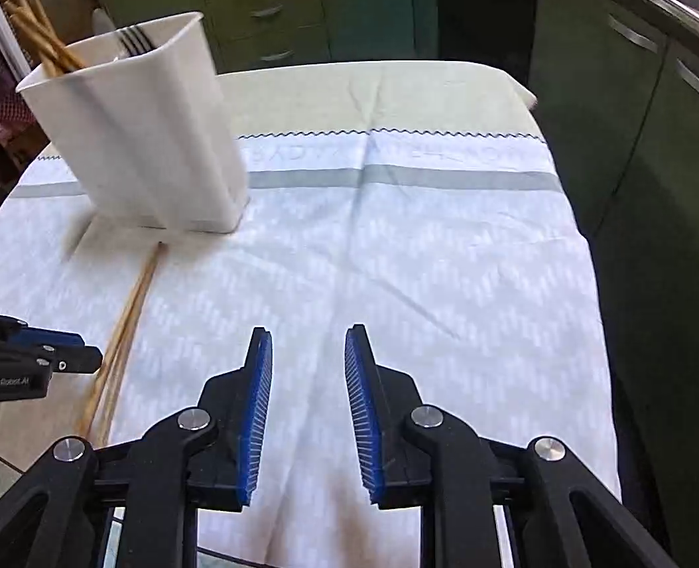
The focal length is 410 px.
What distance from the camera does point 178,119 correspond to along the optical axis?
21.0cm

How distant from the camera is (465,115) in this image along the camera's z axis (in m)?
0.364

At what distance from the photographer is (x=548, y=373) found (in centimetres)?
22.3

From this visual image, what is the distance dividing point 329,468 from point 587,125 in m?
0.882

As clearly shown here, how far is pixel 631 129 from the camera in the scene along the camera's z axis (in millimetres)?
610

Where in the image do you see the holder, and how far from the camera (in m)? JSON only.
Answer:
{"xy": [148, 137], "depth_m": 0.221}

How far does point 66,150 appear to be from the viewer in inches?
9.46

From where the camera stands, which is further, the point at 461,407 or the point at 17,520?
the point at 461,407

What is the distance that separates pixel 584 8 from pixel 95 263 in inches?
36.51

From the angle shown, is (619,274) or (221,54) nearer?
(619,274)

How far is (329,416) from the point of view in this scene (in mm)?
223

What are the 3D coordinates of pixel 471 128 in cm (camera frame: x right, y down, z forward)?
(11.7, -14.2, 35.2)

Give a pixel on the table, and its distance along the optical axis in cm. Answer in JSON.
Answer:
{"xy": [373, 91], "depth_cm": 39.9}

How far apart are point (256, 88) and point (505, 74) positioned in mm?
294

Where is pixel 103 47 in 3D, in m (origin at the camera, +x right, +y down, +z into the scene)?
(-0.176, -0.170, 0.219)

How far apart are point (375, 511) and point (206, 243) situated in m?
0.224

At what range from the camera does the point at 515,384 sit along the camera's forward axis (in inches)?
8.76

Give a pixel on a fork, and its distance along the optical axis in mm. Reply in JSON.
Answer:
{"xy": [134, 39], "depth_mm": 215}

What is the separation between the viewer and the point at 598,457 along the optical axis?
0.623 feet

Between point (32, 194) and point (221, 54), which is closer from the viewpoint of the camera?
point (32, 194)
